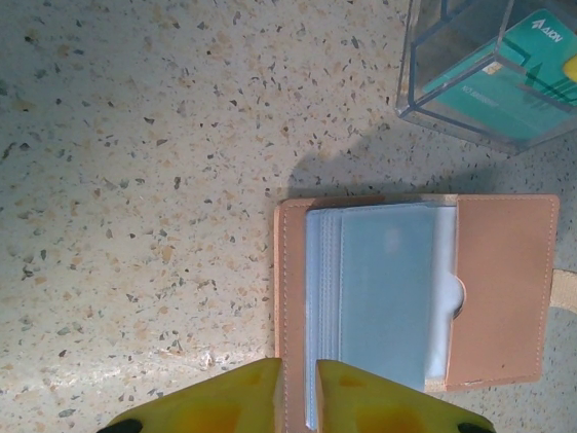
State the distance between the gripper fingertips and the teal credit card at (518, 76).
15.6 cm.
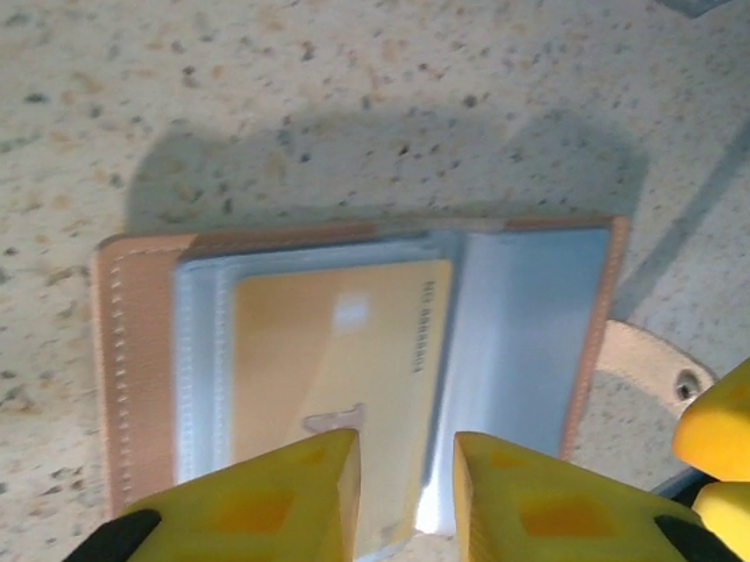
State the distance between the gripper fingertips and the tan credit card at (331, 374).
3.3 cm.
